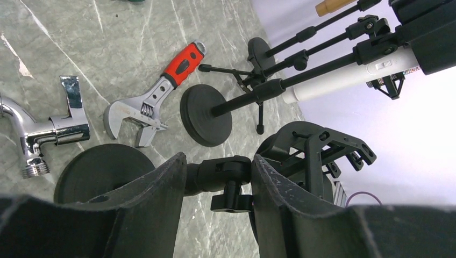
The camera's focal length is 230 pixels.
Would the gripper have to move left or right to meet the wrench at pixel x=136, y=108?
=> Left
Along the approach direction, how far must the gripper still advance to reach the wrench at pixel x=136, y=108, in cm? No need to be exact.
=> ~13 cm
